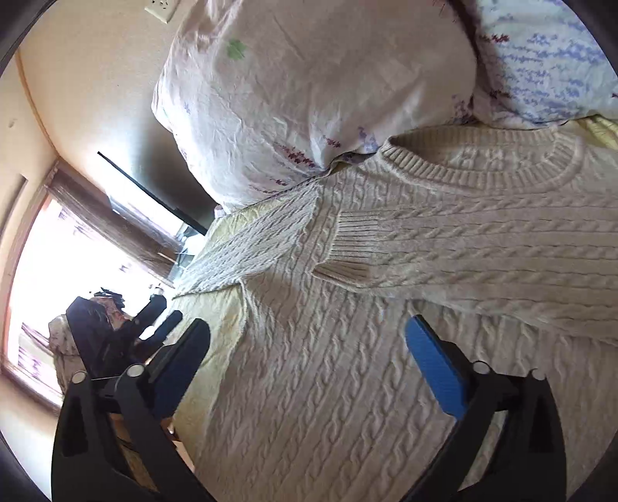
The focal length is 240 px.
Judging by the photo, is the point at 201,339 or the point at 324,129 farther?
the point at 324,129

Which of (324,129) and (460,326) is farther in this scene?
(324,129)

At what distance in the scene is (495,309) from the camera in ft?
0.359

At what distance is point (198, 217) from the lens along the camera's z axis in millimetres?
956

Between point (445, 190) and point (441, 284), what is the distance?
88 mm

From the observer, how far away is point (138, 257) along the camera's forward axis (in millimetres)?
2502

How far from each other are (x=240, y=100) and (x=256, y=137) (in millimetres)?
52

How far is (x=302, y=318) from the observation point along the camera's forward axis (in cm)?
20.8

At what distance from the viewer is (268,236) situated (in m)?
0.331

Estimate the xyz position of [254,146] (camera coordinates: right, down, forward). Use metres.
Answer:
(-0.066, -0.128, 0.267)

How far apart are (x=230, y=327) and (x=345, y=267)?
17.0cm

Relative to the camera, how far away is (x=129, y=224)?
2424 millimetres

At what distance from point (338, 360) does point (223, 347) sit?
0.171m

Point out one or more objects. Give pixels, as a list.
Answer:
- cream cable-knit sweater [328,386]
- bright window [58,270]

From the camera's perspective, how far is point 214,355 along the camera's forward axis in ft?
0.890

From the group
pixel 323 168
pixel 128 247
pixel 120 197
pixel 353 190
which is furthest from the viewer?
pixel 128 247

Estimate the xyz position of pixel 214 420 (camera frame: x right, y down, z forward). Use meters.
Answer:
(-0.103, 0.185, 0.196)

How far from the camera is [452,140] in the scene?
0.189 metres
